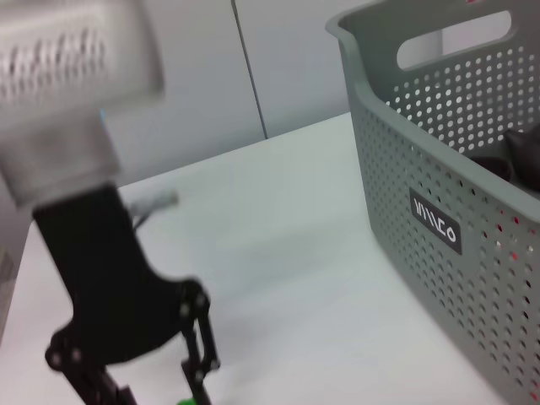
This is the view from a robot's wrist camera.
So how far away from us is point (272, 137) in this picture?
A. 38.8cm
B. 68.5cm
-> B
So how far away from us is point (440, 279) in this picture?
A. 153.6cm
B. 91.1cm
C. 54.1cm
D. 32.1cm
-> D
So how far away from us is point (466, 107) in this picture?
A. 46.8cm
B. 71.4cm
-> A
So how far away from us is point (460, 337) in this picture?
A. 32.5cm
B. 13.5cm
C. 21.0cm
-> A
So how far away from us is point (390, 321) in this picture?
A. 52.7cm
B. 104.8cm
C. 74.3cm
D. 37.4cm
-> D
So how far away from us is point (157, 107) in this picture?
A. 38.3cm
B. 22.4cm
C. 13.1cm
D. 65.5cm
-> D
